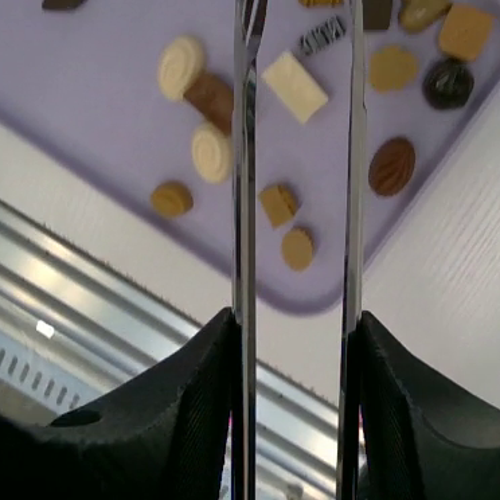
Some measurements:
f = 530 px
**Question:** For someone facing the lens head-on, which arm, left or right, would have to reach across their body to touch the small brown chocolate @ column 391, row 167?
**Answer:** Right.

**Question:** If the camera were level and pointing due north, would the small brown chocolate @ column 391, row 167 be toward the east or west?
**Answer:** East.

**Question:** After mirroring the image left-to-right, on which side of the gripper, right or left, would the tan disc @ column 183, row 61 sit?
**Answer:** Right.

